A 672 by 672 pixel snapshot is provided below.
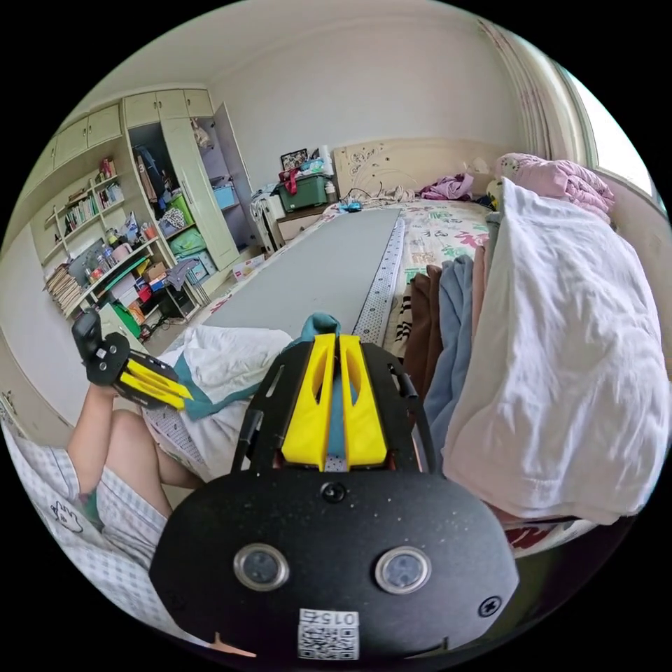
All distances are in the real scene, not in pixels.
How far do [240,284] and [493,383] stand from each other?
0.95 metres

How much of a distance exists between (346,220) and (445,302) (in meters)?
1.35

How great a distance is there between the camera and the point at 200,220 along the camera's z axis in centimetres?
215.3

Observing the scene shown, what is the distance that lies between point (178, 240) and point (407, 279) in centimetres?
304.5

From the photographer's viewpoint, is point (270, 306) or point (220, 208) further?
point (220, 208)

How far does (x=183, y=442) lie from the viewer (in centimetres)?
32.8

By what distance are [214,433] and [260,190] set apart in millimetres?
2932

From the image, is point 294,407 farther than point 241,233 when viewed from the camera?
No

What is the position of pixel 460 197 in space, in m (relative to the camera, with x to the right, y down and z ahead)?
(1.402, -1.584, 1.573)

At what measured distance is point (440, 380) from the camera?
262 millimetres

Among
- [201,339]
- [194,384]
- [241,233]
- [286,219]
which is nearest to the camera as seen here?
[194,384]

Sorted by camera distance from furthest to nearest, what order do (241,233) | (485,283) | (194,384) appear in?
(241,233) > (194,384) > (485,283)

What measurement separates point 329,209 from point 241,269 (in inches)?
56.64

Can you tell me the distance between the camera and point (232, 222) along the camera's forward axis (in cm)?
284.1

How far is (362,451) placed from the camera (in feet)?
0.20

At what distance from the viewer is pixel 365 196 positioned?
1869mm

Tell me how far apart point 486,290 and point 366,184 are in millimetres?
2737

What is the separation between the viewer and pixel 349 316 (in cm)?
48.7

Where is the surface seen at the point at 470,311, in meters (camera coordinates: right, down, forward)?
(0.212, -0.046, 0.261)

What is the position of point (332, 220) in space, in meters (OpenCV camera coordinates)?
(-0.008, -1.023, 1.496)

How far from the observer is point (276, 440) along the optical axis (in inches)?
2.46

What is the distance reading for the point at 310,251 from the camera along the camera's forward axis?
3.051 feet

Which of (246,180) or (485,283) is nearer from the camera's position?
(485,283)
